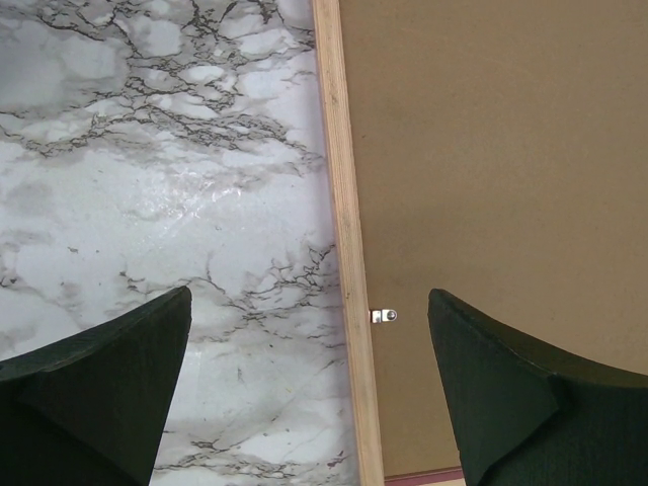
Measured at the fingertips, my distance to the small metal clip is 4.3 inches.
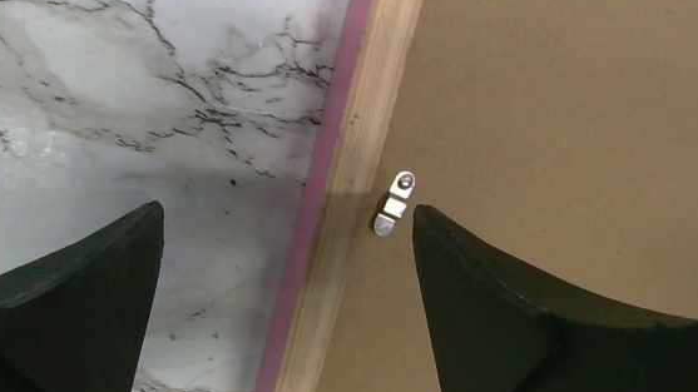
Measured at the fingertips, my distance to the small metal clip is 1.6 inches.
